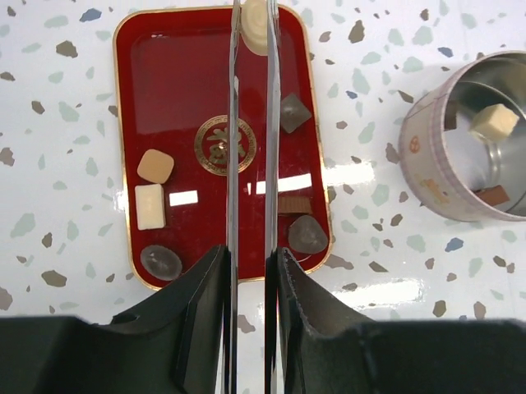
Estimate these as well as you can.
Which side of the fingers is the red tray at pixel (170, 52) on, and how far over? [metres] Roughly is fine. Close to 0.08 metres left.
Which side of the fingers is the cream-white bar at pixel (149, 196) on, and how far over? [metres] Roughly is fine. Close to 0.09 metres left.
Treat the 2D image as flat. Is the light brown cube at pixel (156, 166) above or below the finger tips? In the 2D image, the light brown cube at pixel (156, 166) is above the finger tips.
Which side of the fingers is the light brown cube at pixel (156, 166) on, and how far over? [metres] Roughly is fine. Close to 0.09 metres left.
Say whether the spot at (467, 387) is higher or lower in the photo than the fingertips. In the photo, the spot at (467, 387) appears lower than the fingertips.
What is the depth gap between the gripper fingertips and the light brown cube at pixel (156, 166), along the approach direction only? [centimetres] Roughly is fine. Roughly 12 centimetres ahead of the tips.
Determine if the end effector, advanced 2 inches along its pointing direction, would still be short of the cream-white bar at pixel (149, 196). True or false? True.
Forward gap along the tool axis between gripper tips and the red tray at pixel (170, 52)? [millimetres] Something like 214 millimetres.
